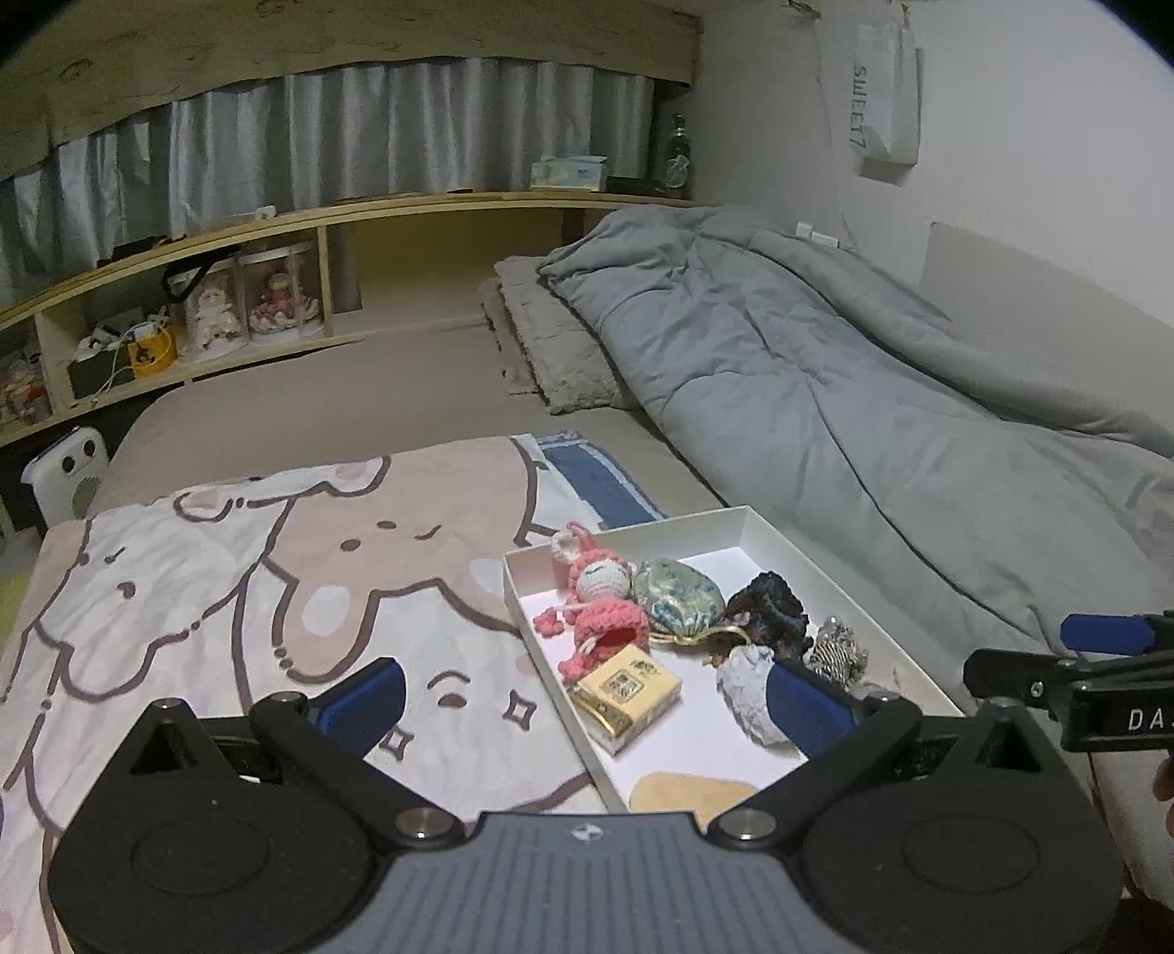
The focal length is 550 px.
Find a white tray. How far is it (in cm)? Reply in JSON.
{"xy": [771, 538], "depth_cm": 53.0}
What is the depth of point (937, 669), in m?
0.424
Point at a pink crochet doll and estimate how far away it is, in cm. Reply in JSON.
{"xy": [598, 602], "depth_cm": 43.0}
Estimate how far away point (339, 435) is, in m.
0.741
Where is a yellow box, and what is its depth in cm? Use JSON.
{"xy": [627, 690], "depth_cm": 37.8}
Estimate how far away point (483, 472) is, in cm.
64.1
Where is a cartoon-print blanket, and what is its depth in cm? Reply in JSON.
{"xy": [257, 587], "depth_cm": 46.9}
